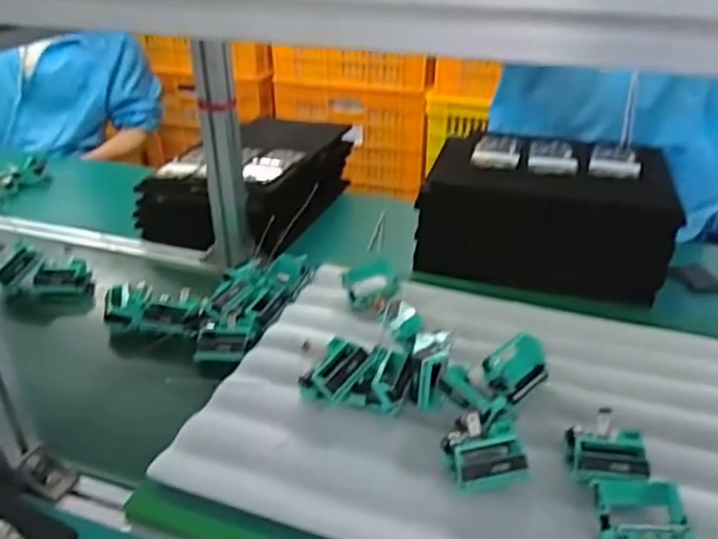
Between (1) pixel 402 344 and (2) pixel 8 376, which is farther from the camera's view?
(1) pixel 402 344

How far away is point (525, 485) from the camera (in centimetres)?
58.4

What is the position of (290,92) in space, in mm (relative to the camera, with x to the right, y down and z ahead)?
(-200, -514, 1850)

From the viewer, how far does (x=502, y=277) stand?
0.932m

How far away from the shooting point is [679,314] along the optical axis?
96.9 centimetres

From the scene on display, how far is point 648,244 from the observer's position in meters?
0.851

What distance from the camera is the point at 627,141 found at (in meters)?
1.048

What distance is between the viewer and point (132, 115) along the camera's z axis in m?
1.763

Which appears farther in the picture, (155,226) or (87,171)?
(87,171)

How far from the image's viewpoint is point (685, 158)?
1.045 metres

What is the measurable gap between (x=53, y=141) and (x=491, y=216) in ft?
4.046

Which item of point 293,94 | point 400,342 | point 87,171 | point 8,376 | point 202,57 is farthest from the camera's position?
point 293,94

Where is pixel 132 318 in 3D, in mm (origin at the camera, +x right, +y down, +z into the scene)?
(-308, 66, 864)

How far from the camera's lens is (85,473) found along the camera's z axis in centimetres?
63.0

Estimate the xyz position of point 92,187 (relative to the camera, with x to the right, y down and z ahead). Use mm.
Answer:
(-601, -186, 1435)

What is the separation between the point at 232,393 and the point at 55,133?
1239 millimetres

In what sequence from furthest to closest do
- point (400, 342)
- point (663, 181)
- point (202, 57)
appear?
point (663, 181) → point (202, 57) → point (400, 342)

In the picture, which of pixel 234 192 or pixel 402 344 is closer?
pixel 402 344

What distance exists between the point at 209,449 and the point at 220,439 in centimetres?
1.5

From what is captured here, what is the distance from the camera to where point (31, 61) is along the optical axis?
1.537 meters

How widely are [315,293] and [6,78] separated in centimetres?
119.4

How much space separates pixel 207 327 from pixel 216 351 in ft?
0.111

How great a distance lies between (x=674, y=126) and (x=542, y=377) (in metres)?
0.567
